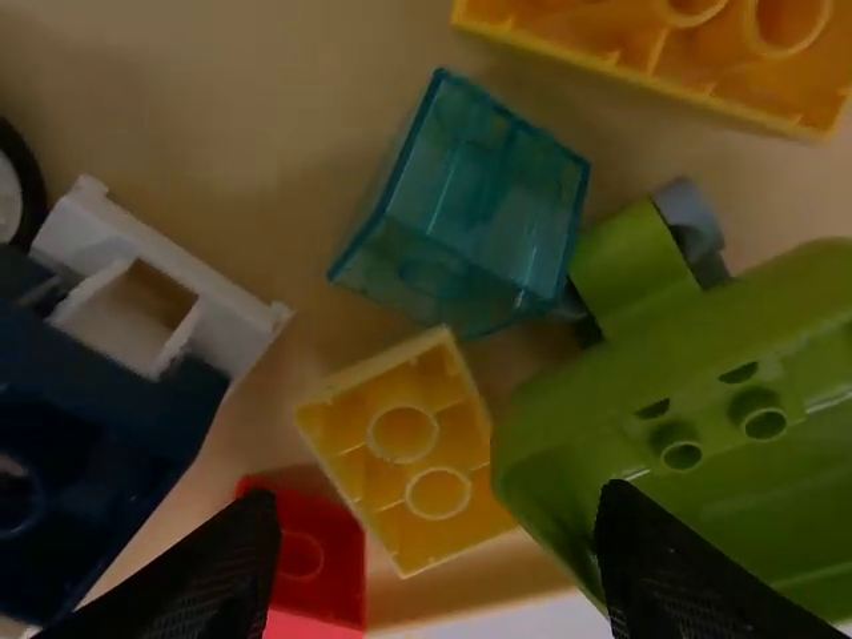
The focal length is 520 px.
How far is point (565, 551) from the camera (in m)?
0.088
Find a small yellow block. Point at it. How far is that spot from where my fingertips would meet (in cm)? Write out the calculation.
Where the fingertips would meet: pixel (440, 513), depth ~ 9.5 cm
Small yellow block: pixel (397, 425), depth ~ 9.8 cm
Forward = object depth - fingertip depth = 9.8 - 9.5 = 0.3 cm
Right of the fingertips ~ -0.8 cm
Down from the fingertips ~ -1.5 cm
Total distance = sqrt(forward**2 + right**2 + down**2) = sqrt(0.3**2 + (-0.8)**2 + (-1.5)**2) = 1.7 cm
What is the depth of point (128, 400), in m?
0.071
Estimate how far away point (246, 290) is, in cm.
10.4
